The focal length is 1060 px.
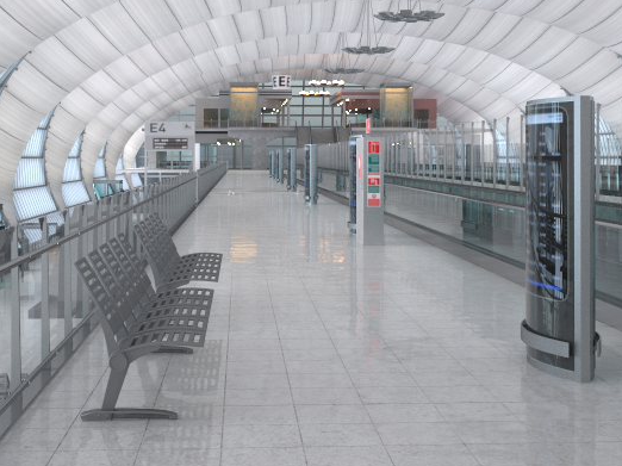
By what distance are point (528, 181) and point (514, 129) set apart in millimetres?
11410

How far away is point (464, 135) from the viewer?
22851 millimetres

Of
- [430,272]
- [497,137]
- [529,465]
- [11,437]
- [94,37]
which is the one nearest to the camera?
[529,465]

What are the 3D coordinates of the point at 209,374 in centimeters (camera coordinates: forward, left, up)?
(726, 69, -96)

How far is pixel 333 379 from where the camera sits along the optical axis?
7.12 meters

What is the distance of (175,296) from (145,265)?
21.8ft

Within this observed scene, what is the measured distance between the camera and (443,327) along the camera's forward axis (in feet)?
30.5

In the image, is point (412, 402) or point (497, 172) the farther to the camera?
point (497, 172)

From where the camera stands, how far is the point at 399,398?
259 inches

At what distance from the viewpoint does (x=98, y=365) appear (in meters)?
7.59

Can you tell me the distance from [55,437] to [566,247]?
3.49 metres

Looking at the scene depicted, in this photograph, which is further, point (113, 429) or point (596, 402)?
point (596, 402)

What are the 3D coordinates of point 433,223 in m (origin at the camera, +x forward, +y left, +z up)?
(18.33, -2.11, 0.17)

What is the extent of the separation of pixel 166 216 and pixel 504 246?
8202 mm

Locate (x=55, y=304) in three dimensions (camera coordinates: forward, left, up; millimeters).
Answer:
(7929, 1906, -529)

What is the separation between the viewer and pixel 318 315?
32.8ft

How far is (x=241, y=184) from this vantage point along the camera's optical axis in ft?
189

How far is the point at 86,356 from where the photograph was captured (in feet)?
25.9

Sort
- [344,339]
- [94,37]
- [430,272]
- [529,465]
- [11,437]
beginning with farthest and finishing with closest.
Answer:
[94,37] → [430,272] → [344,339] → [11,437] → [529,465]

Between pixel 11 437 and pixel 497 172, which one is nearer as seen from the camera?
pixel 11 437

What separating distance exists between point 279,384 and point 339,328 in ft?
7.55

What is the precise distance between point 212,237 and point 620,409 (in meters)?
13.6

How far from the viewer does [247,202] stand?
34.8m
